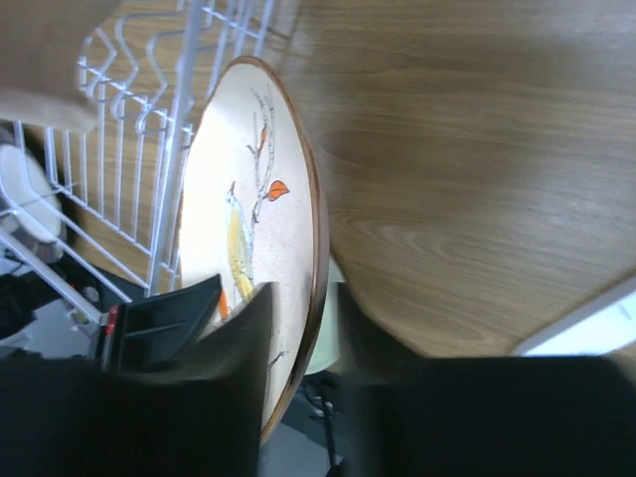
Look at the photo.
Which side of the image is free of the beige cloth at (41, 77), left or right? right
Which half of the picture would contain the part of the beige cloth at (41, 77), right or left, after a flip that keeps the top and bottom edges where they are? right
